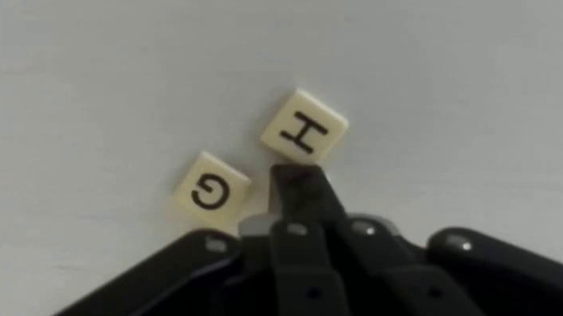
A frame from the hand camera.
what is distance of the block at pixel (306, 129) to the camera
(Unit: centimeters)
16.9
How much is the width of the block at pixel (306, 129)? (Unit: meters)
0.019
